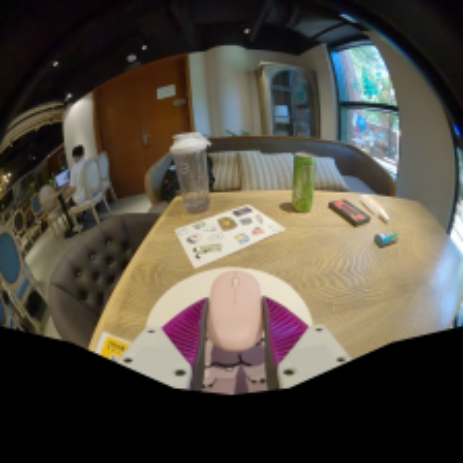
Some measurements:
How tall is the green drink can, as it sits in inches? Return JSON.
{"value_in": 5.6}
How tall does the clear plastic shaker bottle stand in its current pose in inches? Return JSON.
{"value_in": 8.1}
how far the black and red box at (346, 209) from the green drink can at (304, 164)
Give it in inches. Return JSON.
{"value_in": 7.0}
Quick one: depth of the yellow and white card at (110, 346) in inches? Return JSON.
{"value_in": 7.1}
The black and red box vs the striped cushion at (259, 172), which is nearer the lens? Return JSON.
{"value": "black and red box"}
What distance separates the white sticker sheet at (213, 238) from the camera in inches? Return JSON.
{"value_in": 15.4}
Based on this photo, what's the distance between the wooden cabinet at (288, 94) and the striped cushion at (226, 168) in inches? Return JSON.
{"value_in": 70.0}
